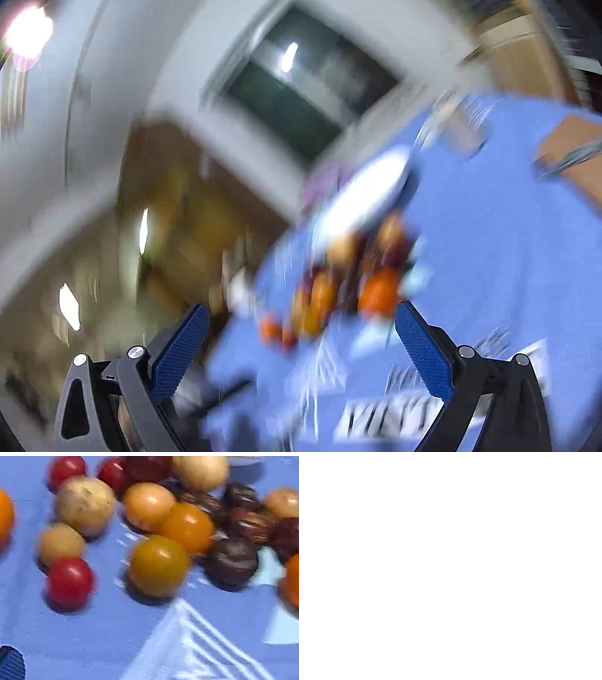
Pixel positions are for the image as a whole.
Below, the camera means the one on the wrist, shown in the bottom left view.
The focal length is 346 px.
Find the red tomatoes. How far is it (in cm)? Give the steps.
Location: (70, 581)
Edges: (71, 557), (71, 610)
Size in pixels = 610 − 557 = 53 px
Physical size ≈ 2.9 cm
Depth = focal length × physical size / size in pixels = 346 × 2.9 / 53 = 18.9 cm
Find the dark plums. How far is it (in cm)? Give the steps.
Location: (231, 562)
Edges: (215, 586), (246, 540)
Size in pixels = √((246 − 215)² + (586 − 540)²) = 55 px
Physical size ≈ 4.1 cm
Depth = focal length × physical size / size in pixels = 346 × 4.1 / 55 = 25.8 cm
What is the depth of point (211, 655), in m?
0.19
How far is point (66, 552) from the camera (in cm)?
19.5
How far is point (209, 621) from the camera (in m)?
0.21
